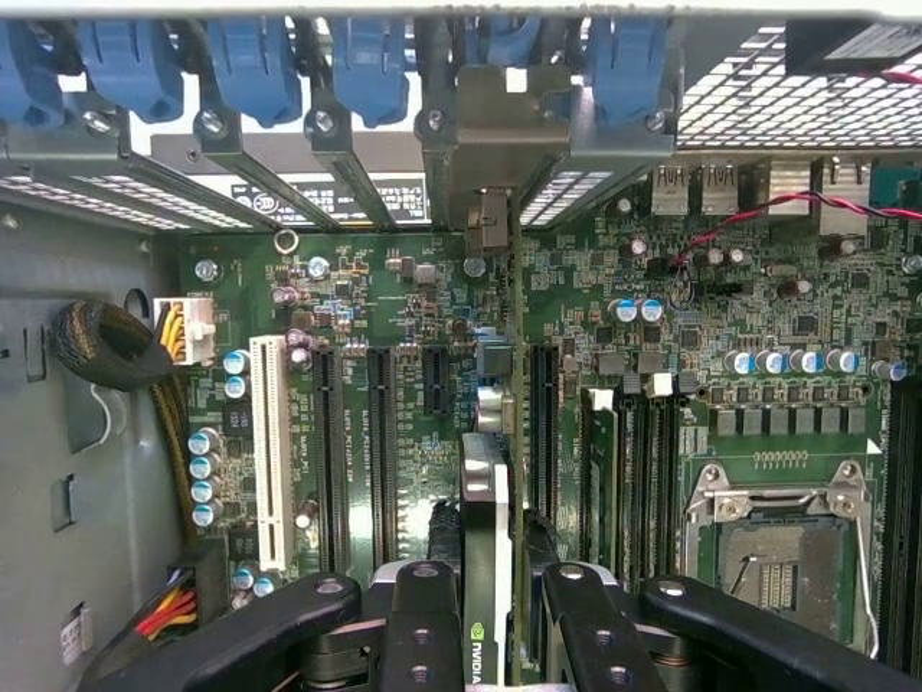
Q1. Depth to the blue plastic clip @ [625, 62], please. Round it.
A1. 9 cm

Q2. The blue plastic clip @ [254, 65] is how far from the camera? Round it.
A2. 9 cm

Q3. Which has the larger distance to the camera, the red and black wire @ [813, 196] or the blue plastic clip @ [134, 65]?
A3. the red and black wire

